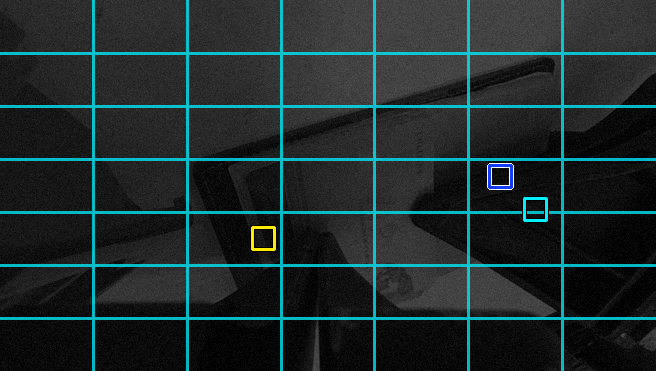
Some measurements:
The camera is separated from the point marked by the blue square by 16cm.
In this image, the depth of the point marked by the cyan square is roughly 15cm.
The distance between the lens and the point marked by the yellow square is 14cm.
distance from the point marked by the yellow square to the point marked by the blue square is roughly 10cm
